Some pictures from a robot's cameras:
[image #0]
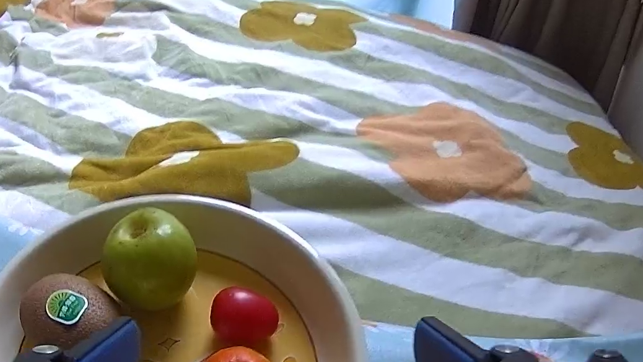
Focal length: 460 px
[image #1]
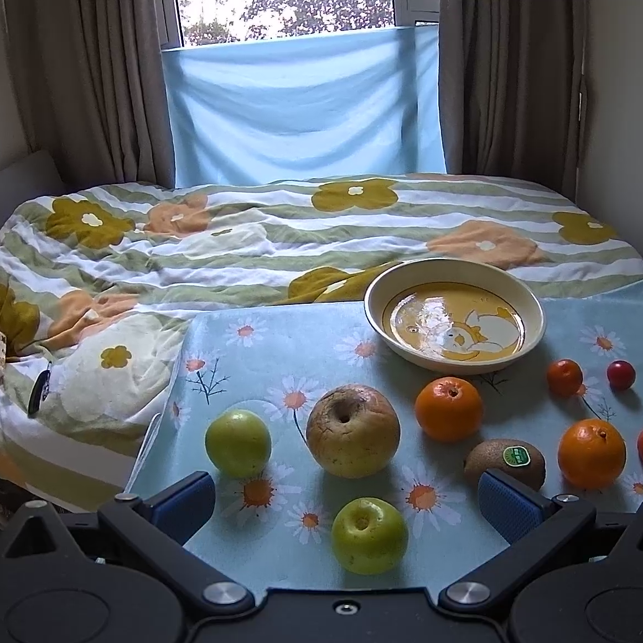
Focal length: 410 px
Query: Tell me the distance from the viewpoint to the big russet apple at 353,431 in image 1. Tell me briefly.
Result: The big russet apple at 353,431 in image 1 lies at roughly 29.1 cm from the camera.
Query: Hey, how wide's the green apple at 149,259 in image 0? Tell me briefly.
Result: In reality, the green apple at 149,259 in image 0 is 5.2 cm wide.
